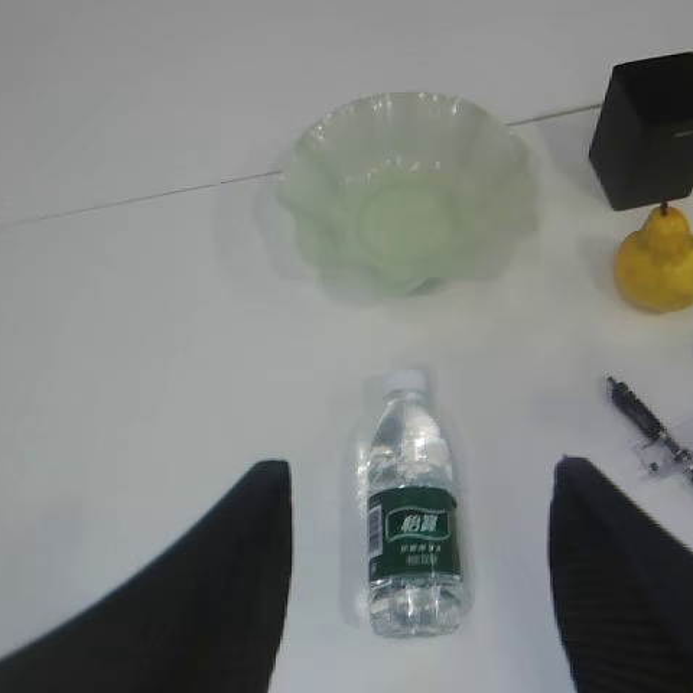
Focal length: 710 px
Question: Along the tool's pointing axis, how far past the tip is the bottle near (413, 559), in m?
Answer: around 0.260 m

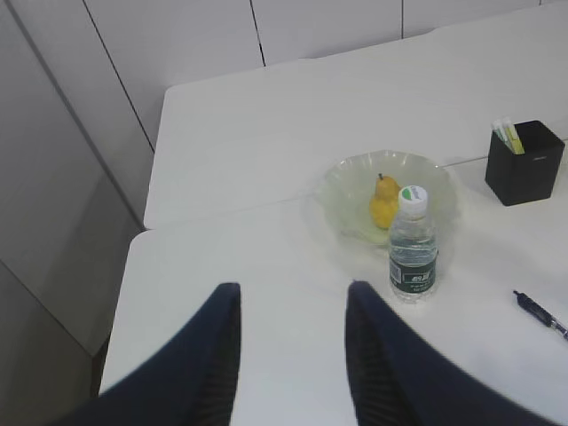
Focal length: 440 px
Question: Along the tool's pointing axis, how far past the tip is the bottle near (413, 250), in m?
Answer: around 0.368 m

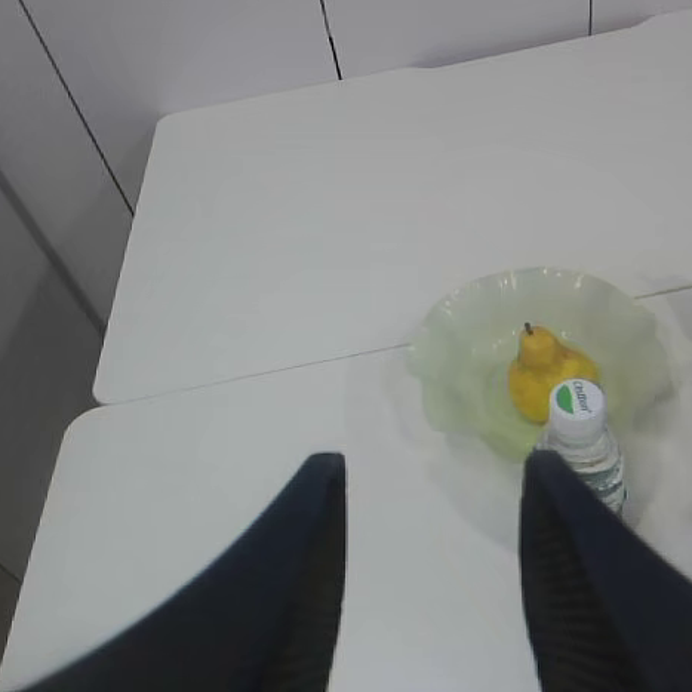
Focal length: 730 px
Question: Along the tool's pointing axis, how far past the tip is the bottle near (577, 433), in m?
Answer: around 0.265 m

